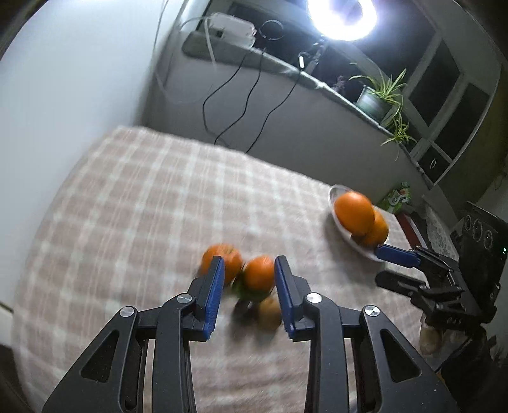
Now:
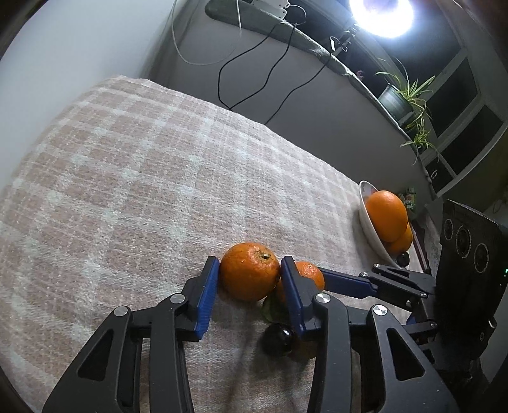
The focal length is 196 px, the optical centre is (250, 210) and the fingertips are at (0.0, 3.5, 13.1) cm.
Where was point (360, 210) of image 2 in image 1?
[332, 212]
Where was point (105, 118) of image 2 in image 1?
[115, 166]
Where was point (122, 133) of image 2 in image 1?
[130, 177]
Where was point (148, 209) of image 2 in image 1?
[154, 228]
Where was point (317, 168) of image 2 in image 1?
[290, 182]
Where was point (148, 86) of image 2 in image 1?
[143, 134]
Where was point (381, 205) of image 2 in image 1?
[345, 205]
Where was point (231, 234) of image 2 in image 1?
[211, 241]
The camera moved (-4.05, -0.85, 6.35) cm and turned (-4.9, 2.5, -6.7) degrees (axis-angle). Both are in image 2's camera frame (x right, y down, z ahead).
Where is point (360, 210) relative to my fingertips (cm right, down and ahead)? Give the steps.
Same point in image 1: (332, 212)
Lens distortion: too large to triangulate
Depth ≈ 27.6 cm
Right of the camera ≈ 17.5 cm
Down from the camera ≈ -0.1 cm
Offset = (right, down, depth) - fingertips = (17.5, -0.1, 27.6) - (0.0, 3.5, 13.1) = (17.5, -3.6, 14.5) cm
Between the fingers? no
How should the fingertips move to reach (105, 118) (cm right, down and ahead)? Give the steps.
Same point in image 1: (115, 166)
Lens distortion: too large to triangulate
Depth ≈ 13.8 cm
Right of the camera ≈ -14.4 cm
Down from the camera ≈ -9.1 cm
Offset = (right, down, depth) - fingertips = (-14.4, -9.1, 13.8) - (0.0, 3.5, 13.1) = (-14.4, -12.6, 0.7) cm
Between the fingers? no
